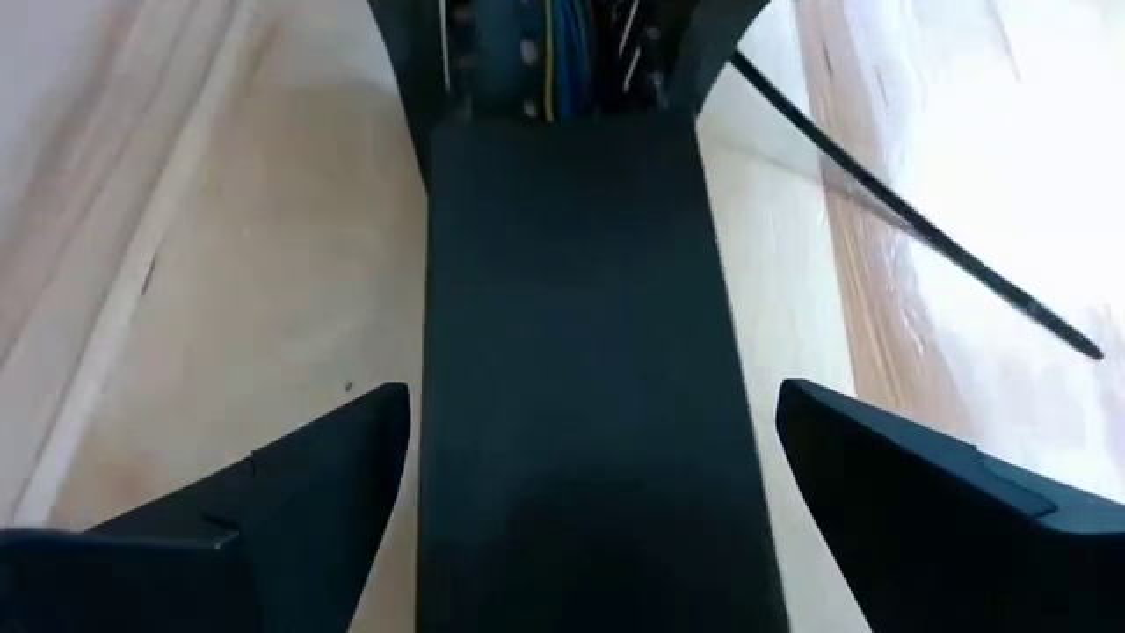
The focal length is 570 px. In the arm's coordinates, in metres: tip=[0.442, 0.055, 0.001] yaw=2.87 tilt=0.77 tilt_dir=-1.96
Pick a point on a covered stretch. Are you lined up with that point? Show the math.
Covered stretch: at (580, 352)
Spot straight below the gripper: (616, 414)
Error right in the image ≈ -0.010 m
Error up in the image ≈ 0.003 m
Image right, in the arm's axes = (cos(yaw), sin(yaw)) = (cos(2.87), sin(2.87)) = (-0.963, 0.268)
Image up, in the arm's axes = (-sin(yaw), cos(yaw)) = (-0.268, -0.963)
Move = error right × image right + error up × image up = -0.010 × (-0.963, 0.268) + 0.003 × (-0.268, -0.963) = (0.009, -0.006) m
Goal = tip + move = (0.442, 0.055) + (0.009, -0.006) = (0.451, 0.049) m
Length of the move = √(0.009² + (-0.006)²) = 0.011 m
Lined up (within 0.02 m)? 0.011 < 0.02, so yes
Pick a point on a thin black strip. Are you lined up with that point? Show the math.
Thin black strip: at (911, 213)
Spot straight below the gripper: (616, 414)
Error right in the image ≈ 0.104 m
Error up in the image ≈ 0.075 m
Image right, in the arm's axes = (cos(yaw), sin(yaw)) = (cos(2.87), sin(2.87)) = (-0.963, 0.268)
Image up, in the arm's axes = (-sin(yaw), cos(yaw)) = (-0.268, -0.963)
Move = error right × image right + error up × image up = 0.104 × (-0.963, 0.268) + 0.075 × (-0.268, -0.963) = (-0.120, -0.044) m
Goal = tip + move = (0.442, 0.055) + (-0.120, -0.044) = (0.322, 0.011) m
Length of the move = √((-0.120)² + (-0.044)²) = 0.128 m
Lined up (within 0.02 m)? 0.128 ≥ 0.02, so no
